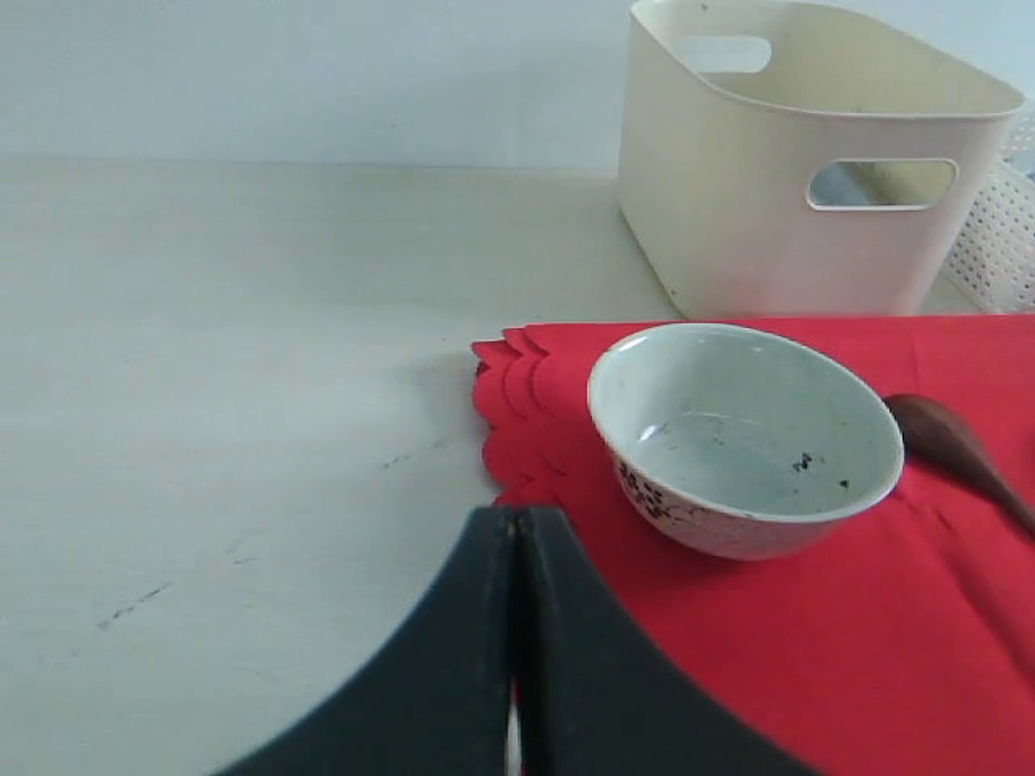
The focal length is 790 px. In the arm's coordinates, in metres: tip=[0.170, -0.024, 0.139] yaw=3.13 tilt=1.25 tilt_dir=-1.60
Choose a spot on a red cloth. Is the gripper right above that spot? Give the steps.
Red cloth: at (875, 650)
Spot straight below the gripper: below the picture
Error right in the picture ≈ 0.135 m
Error up in the picture ≈ 0.084 m
Picture right, in the arm's axes = (cos(yaw), sin(yaw)) = (cos(3.13), sin(3.13)) = (-1.000, 0.012)
Picture up, in the arm's axes = (-sin(yaw), cos(yaw)) = (-0.012, -1.000)
Move = error right × picture right + error up × picture up = 0.135 × (-1.000, 0.012) + 0.084 × (-0.012, -1.000) = (-0.136, -0.082) m
Target = tip + move = (0.170, -0.024) + (-0.136, -0.082) = (0.034, -0.106) m
Distance to move = √((-0.136)² + (-0.082)²) = 0.159 m
Lined up (within 0.02 m)? 0.159 ≥ 0.02, so no
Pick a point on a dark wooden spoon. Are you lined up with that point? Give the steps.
Dark wooden spoon: at (935, 435)
Spot straight below the gripper: below the picture
Error right in the picture ≈ 0.196 m
Error up in the picture ≈ 0.185 m
Picture right, in the arm's axes = (cos(yaw), sin(yaw)) = (cos(3.13), sin(3.13)) = (-1.000, 0.012)
Picture up, in the arm's axes = (-sin(yaw), cos(yaw)) = (-0.012, -1.000)
Move = error right × picture right + error up × picture up = 0.196 × (-1.000, 0.012) + 0.185 × (-0.012, -1.000) = (-0.198, -0.183) m
Target = tip + move = (0.170, -0.024) + (-0.198, -0.183) = (-0.028, -0.207) m
Distance to move = √((-0.198)² + (-0.183)²) = 0.270 m
Lined up (within 0.02 m)? 0.270 ≥ 0.02, so no
